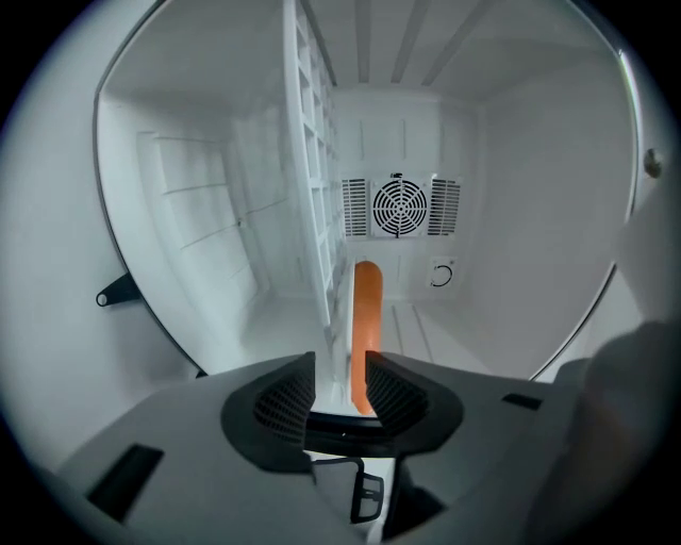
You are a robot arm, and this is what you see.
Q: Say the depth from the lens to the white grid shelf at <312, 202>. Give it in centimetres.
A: 8.3 centimetres
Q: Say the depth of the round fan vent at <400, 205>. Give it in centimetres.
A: 21.8 centimetres
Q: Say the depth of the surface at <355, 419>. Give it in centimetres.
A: 15.0 centimetres
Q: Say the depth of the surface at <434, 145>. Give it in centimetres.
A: 17.2 centimetres
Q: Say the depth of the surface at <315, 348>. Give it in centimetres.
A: 22.6 centimetres
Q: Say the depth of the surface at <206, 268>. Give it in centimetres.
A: 17.2 centimetres
